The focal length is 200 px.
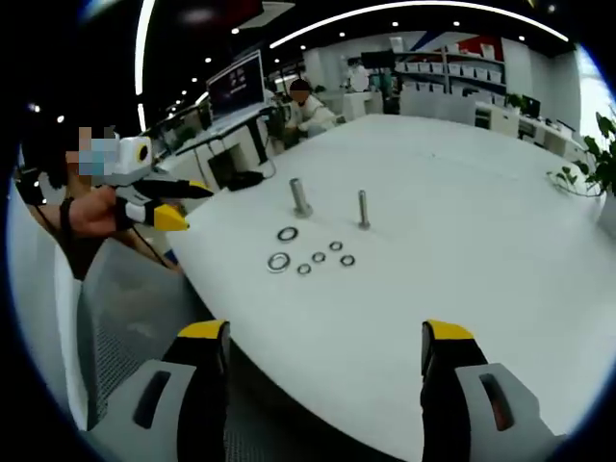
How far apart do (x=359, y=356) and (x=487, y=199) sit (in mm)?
361

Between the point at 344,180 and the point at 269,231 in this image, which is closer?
the point at 269,231

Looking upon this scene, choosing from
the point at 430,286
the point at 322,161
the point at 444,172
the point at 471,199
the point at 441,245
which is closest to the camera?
the point at 430,286

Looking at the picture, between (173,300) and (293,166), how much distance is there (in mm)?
467

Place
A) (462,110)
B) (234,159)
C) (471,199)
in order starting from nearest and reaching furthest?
1. (471,199)
2. (462,110)
3. (234,159)

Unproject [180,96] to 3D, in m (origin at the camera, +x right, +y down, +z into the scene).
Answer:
(-3.139, -3.210, 3.123)

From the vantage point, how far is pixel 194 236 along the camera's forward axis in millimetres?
398

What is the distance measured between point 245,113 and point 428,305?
2.677ft

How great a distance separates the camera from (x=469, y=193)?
308 mm

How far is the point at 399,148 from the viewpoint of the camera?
0.53 meters

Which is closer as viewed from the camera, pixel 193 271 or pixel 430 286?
pixel 430 286

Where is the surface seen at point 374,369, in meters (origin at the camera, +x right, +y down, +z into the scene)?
(0.054, 0.123, 0.152)

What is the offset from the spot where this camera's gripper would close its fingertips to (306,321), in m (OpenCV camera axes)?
(-0.014, 0.033, 0.081)

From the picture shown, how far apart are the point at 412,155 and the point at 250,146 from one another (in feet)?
6.62

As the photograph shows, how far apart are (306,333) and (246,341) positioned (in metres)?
0.07

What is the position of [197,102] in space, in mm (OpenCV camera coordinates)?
(-2760, -3101, 3435)

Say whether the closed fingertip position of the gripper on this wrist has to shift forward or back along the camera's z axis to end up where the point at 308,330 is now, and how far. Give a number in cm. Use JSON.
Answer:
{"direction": "forward", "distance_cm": 7.3}

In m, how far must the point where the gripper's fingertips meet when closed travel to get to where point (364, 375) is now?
0.08

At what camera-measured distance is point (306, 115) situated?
2022 mm

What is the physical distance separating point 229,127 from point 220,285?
475mm

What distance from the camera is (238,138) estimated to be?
1911mm

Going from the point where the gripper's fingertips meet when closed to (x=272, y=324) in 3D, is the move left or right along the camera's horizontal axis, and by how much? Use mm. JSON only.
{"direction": "left", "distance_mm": 52}

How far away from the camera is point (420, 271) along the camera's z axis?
0.22 m

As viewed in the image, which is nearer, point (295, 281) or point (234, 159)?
point (295, 281)

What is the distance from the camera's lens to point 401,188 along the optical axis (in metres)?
0.36

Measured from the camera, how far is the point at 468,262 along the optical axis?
0.679ft

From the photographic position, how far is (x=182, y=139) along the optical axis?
353.9cm
